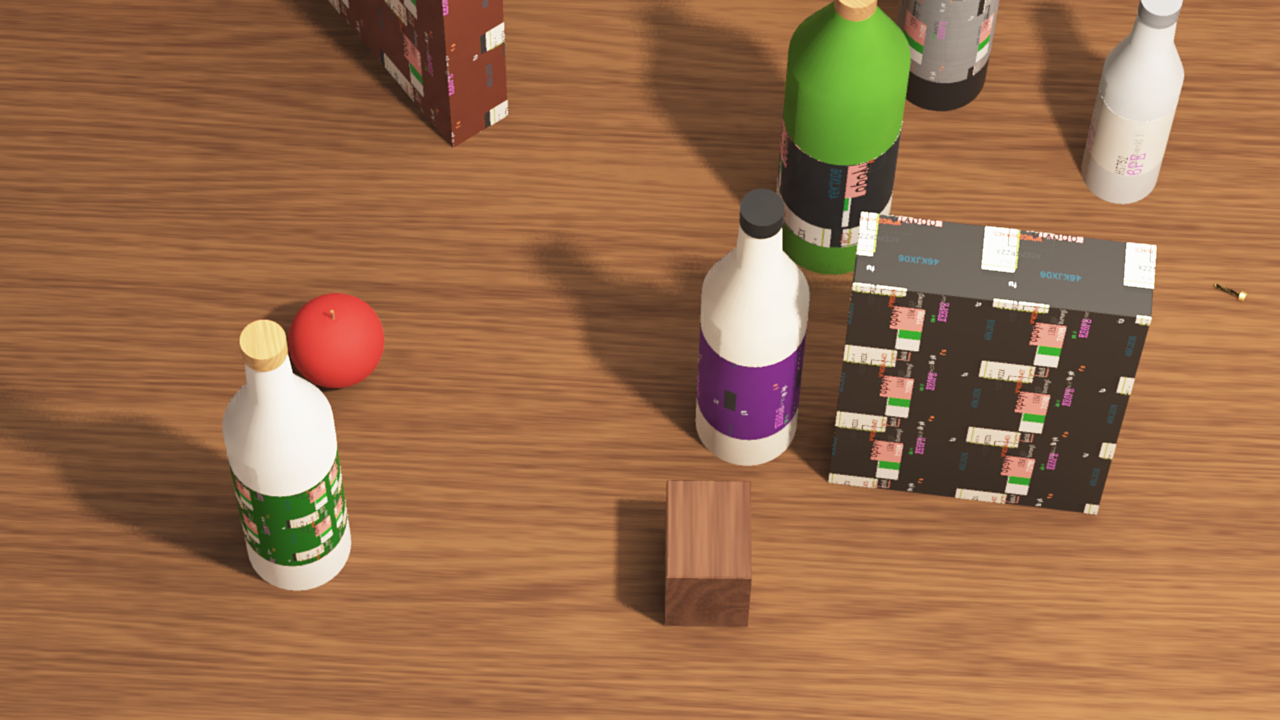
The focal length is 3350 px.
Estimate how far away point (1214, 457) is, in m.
2.510
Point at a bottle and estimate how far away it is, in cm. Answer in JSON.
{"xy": [840, 130], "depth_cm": 241.1}
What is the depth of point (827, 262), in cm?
257.0
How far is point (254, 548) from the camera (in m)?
2.415
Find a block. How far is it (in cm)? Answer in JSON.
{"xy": [708, 553], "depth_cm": 237.5}
